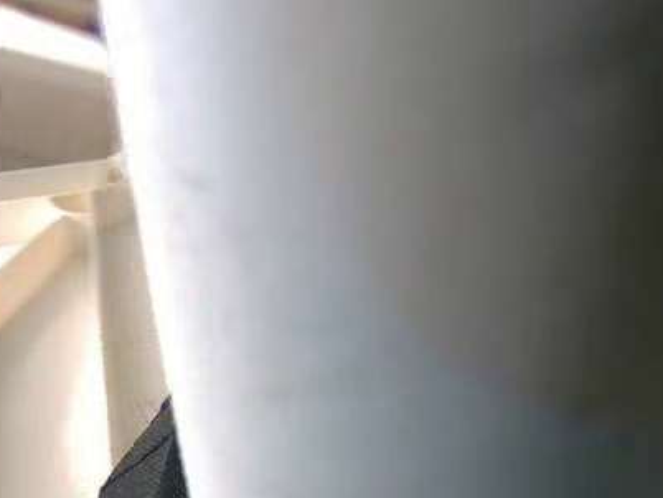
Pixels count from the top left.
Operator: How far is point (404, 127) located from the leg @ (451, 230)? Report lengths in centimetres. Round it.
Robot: 1 centimetre
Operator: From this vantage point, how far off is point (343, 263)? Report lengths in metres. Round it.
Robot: 0.07 metres
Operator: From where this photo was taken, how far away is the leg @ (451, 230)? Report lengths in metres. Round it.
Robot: 0.07 metres
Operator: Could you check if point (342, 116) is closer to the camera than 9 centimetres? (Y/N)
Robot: Y
